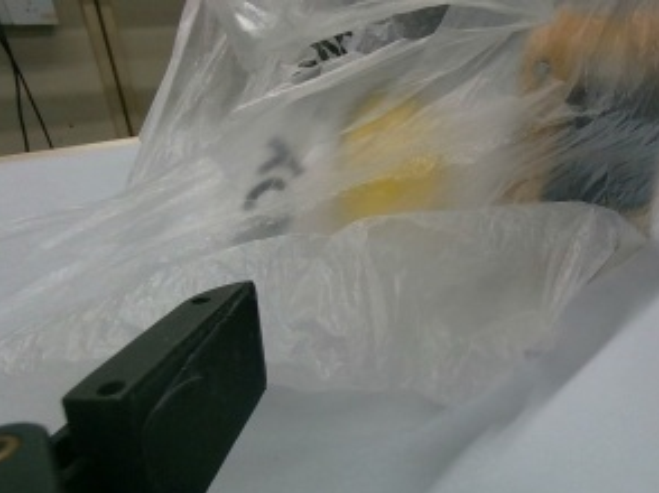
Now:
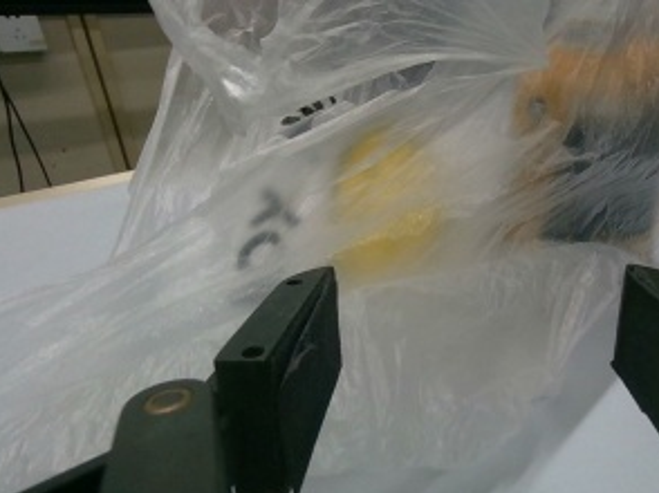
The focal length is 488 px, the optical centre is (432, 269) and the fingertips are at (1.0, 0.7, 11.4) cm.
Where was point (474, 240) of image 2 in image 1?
[476, 192]
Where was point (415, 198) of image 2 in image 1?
[420, 146]
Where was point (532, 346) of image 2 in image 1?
[528, 290]
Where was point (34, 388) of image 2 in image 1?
[46, 303]
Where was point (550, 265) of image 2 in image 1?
[548, 215]
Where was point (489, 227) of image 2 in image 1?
[492, 181]
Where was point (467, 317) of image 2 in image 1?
[466, 255]
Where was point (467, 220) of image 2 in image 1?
[470, 168]
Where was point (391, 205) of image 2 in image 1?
[395, 152]
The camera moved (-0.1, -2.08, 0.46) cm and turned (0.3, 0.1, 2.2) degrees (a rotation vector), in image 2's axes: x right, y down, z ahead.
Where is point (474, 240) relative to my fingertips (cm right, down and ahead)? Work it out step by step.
Match in image 1: (476, 192)
Lens distortion: small
Corrected for the turn = (476, 192) rotated by (-0.3, -0.1, -2.2) degrees = (472, 193)
Disparity in y = 193 - 240 = -47 px
Pixels from centre = 193 - 269 = -76 px
Depth = (focal length * move down - pixels from centre * move ahead) / disparity = (488 * (-2.08) - (-76) * 0.46) / (-47) = (-1015.04 - (-34.96)) / (-47) = -980.08 / (-47) = 20.9 cm
Right of the camera = (x - centre x) * depth / focal length = (474 - 432) * 20.9 / 488 = 1.8 cm
Down from the camera = (y - centre y) * depth / focal length = (240 - 269) * 20.9 / 488 = -1.2 cm
From the fingertips = (right, down, depth) - fingertips = (1.8, -1.2, 20.9) - (1.0, 0.7, 11.4) = (0.8, -1.9, 9.5) cm
Would closing now pinch that exact spot? no
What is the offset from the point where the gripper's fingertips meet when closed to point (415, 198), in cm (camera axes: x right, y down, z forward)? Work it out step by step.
Match in image 1: (420, 146)
Lens distortion: small
Corrected for the turn = (420, 146) rotated by (-0.3, -0.1, -2.2) degrees = (415, 149)
Disparity in y = 149 - 198 = -49 px
Pixels from centre = 149 - 269 = -120 px
Depth = (focal length * move down - pixels from centre * move ahead) / disparity = (488 * (-2.08) - (-120) * 0.46) / (-49) = (-1015.04 - (-55.2)) / (-49) = -959.84 / (-49) = 19.6 cm
Right of the camera = (x - centre x) * depth / focal length = (415 - 432) * 19.6 / 488 = -0.7 cm
Down from the camera = (y - centre y) * depth / focal length = (198 - 269) * 19.6 / 488 = -2.9 cm
From the fingertips = (right, down, depth) - fingertips = (-0.7, -2.9, 19.6) - (1.0, 0.7, 11.4) = (-1.7, -3.6, 8.2) cm
Would closing now pinch that exact spot? no
